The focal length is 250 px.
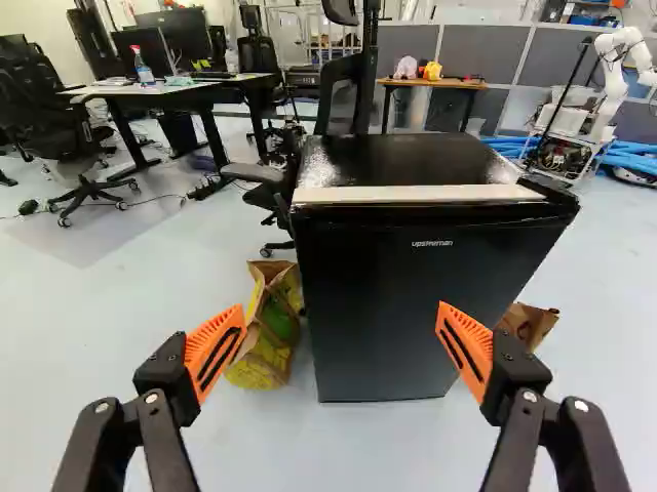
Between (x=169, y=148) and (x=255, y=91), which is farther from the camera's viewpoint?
(x=169, y=148)

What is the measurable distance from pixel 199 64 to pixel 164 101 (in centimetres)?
75.0

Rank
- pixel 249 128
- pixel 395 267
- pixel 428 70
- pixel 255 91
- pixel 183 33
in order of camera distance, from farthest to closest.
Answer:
pixel 249 128 > pixel 428 70 > pixel 255 91 > pixel 183 33 > pixel 395 267

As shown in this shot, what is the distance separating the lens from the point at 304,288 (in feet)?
1.580

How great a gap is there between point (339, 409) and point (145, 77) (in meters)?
2.329

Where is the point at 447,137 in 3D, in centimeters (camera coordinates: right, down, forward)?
(28.3, -31.4, 64.0)

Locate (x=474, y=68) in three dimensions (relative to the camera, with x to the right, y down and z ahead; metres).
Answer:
(1.409, -1.970, 2.502)

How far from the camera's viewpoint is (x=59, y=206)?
200.5 centimetres

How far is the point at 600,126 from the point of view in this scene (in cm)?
191.2

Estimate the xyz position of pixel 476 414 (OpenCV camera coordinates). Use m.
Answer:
(0.480, 0.551, 0.848)

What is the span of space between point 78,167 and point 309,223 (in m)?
2.392

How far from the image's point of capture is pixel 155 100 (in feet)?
4.336

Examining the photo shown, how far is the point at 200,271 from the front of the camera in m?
1.396

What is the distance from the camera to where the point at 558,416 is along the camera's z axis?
100 mm

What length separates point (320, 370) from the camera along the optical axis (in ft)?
2.329

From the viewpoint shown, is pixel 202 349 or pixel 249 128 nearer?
pixel 202 349

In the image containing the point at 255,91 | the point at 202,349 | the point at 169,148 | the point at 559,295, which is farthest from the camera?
the point at 169,148

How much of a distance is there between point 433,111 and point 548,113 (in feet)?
3.930

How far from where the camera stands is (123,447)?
4.05 inches

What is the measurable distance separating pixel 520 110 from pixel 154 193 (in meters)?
3.798

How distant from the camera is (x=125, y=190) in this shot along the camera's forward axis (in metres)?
2.219

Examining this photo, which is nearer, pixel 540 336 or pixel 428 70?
pixel 540 336

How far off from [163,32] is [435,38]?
8.021 feet
